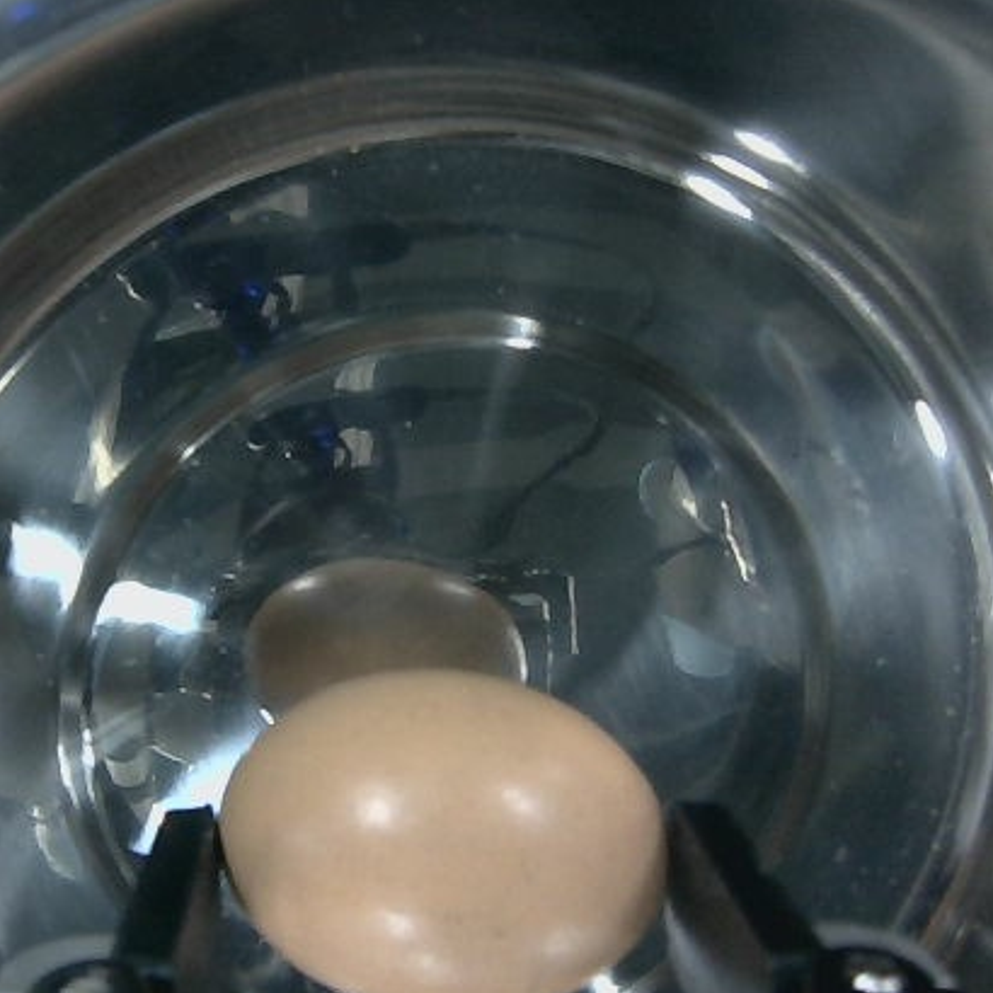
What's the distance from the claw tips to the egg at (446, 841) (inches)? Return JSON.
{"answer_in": 0.9}
